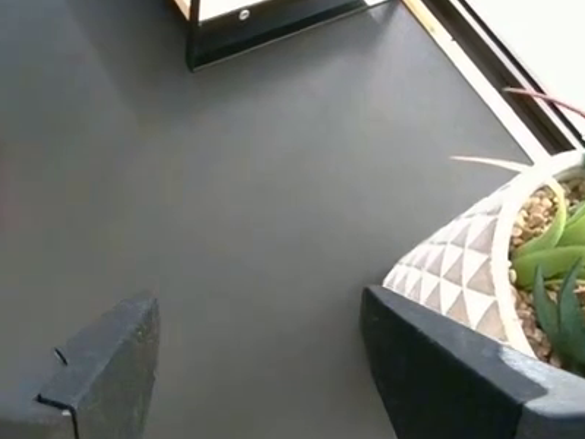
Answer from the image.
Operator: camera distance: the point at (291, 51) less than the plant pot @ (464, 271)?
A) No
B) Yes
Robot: A
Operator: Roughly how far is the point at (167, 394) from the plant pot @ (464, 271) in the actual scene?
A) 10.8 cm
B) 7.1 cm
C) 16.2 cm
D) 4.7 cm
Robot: C
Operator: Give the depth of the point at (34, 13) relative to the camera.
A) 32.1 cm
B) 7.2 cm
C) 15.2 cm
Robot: A
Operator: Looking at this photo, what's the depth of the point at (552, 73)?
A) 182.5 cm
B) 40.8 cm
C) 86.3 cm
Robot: B
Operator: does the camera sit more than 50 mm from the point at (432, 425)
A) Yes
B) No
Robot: A
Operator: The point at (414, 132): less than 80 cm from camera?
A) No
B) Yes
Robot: B
